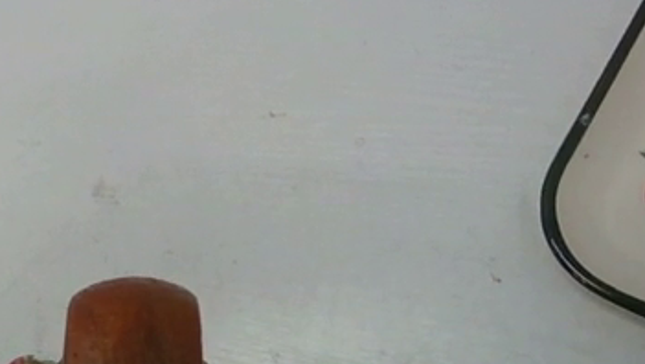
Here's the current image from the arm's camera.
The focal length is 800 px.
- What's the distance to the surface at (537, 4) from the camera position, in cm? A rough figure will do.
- 41 cm
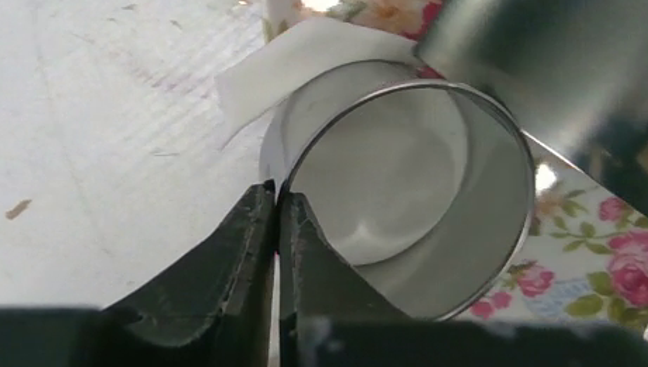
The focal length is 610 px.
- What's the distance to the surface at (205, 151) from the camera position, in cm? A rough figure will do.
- 22 cm
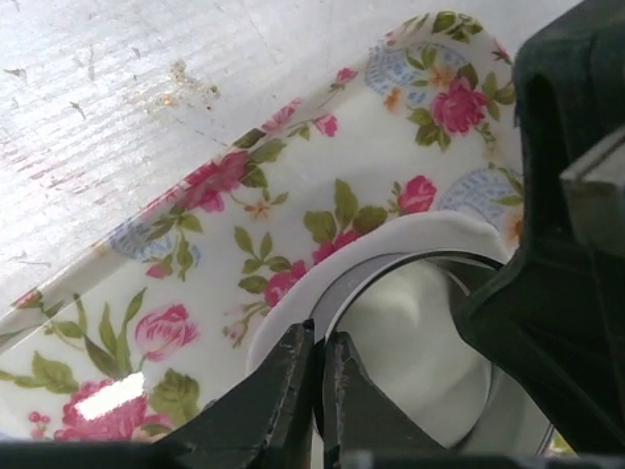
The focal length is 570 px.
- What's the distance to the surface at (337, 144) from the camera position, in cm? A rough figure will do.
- 18 cm
